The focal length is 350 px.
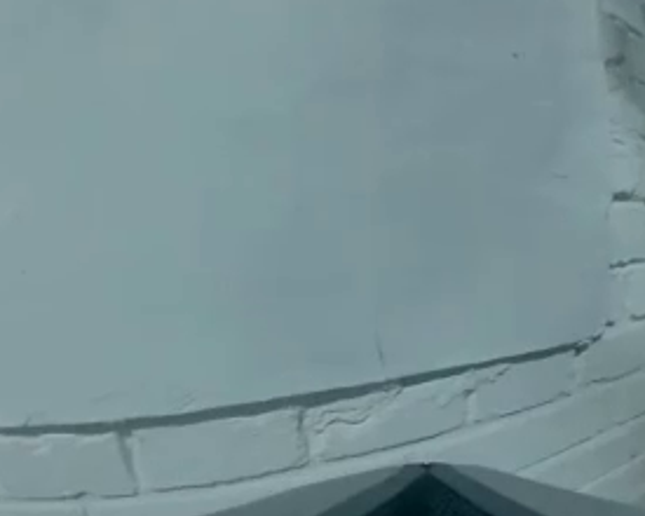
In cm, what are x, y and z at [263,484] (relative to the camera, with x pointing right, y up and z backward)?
(-4.8, -15.1, -22.2)

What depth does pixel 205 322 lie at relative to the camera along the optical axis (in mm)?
211

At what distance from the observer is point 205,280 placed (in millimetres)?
210

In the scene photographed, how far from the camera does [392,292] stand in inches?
8.89

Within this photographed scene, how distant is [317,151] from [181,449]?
20.1 centimetres

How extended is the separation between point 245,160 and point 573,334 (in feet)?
0.954

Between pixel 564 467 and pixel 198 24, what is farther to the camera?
pixel 564 467

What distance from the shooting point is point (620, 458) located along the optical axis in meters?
0.269

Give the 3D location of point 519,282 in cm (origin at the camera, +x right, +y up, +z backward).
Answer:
(14.8, -1.7, -24.0)

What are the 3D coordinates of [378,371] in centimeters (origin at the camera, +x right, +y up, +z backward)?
(3.5, -7.5, -22.6)

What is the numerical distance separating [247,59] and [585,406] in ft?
1.305

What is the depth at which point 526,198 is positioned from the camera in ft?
0.784

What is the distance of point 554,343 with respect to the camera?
9.76 inches

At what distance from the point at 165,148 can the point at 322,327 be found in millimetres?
138

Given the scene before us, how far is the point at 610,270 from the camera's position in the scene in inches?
10.08

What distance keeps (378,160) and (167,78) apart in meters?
0.135

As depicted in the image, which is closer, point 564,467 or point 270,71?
point 270,71

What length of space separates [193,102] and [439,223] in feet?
0.553

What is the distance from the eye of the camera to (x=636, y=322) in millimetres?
266

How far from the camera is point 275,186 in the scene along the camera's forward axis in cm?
21.4
